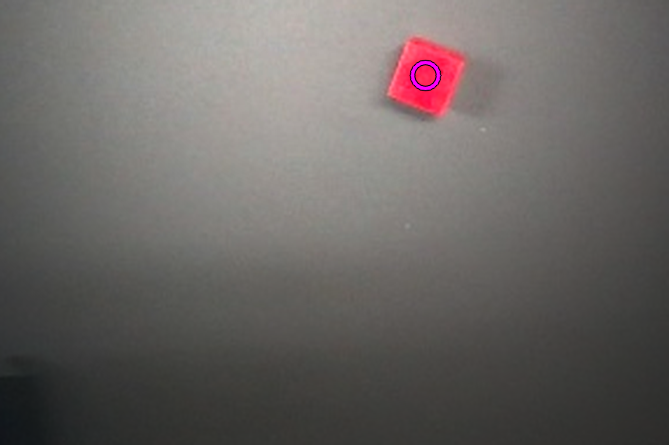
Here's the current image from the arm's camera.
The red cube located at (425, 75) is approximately 4 cm in width.
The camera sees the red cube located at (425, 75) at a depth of 55 cm.
